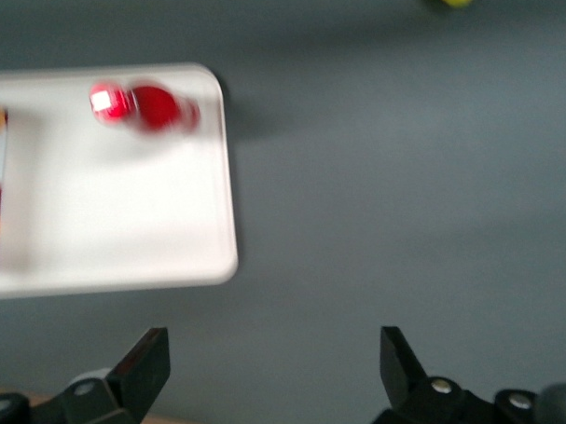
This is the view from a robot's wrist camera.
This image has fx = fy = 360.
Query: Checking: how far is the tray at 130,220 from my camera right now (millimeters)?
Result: Approximately 458 mm.
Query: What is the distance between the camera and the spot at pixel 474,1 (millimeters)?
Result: Approximately 422 mm.
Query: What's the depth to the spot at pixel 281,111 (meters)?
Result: Approximately 0.44 m.
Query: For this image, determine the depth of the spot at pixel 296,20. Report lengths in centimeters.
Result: Approximately 43 cm.
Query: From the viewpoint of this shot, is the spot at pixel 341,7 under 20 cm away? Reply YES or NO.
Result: NO.
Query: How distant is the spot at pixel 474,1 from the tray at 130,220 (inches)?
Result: Approximately 20 in.
